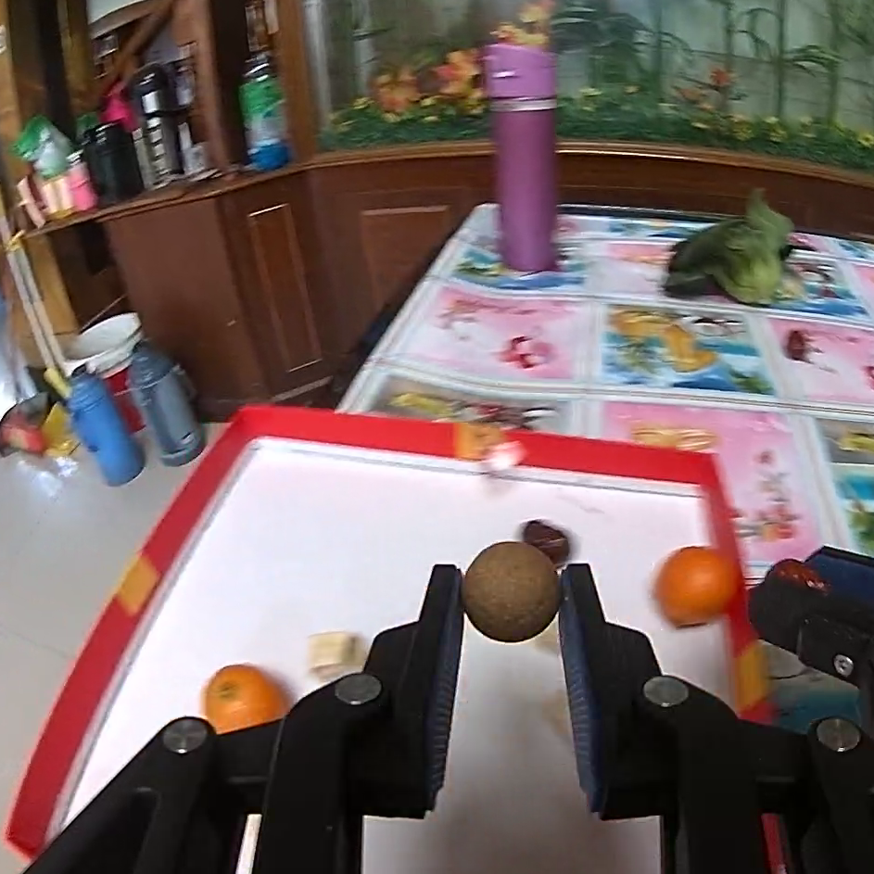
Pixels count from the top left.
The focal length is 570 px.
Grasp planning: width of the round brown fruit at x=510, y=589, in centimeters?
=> 2.0
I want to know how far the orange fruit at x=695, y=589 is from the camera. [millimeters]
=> 214
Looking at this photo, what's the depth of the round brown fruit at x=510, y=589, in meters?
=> 0.108
